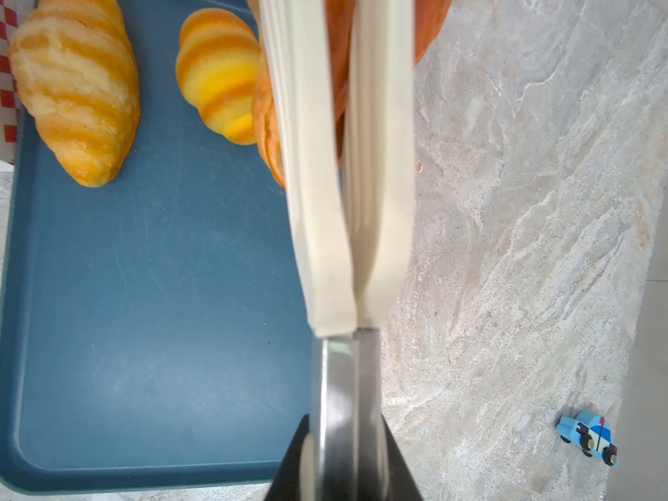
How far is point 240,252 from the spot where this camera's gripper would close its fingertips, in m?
0.18

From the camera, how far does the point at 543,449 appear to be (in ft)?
1.01

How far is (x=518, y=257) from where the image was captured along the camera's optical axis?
0.31m

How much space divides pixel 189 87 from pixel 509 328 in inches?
14.41

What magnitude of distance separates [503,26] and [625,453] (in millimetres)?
532

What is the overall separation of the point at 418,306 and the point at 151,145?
0.886 feet

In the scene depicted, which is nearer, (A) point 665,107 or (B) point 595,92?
(B) point 595,92

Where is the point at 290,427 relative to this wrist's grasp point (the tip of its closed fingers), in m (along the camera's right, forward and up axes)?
(-0.038, 0.153, -0.092)

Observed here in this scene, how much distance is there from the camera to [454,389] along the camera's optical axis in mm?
286

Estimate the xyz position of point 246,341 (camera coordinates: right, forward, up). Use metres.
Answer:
(-0.075, 0.239, -0.074)

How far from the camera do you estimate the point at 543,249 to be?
32.0 centimetres

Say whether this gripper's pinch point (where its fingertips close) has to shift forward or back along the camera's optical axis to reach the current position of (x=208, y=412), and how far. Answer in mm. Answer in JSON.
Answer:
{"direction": "forward", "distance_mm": 139}

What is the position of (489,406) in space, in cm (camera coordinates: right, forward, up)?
(17.0, 29.4, -15.9)

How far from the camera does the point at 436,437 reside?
27.9 cm

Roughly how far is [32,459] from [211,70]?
29.8cm

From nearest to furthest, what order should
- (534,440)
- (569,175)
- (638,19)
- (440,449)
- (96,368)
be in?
(96,368), (440,449), (534,440), (569,175), (638,19)

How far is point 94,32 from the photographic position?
194mm

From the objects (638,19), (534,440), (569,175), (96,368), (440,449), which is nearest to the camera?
(96,368)

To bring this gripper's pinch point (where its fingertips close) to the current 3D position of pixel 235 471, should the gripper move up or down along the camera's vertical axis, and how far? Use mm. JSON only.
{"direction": "down", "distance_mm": 120}

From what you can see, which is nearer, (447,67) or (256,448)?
(256,448)

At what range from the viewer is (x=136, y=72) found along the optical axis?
0.722 ft

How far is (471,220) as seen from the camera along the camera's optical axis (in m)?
0.30

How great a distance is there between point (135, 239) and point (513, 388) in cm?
39.5

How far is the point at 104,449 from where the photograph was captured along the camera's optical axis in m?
0.21

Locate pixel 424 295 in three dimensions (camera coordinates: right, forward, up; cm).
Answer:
(9.3, 28.4, -4.5)

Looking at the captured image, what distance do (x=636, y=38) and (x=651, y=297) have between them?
1.046 feet

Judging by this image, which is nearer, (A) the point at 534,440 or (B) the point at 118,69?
(B) the point at 118,69
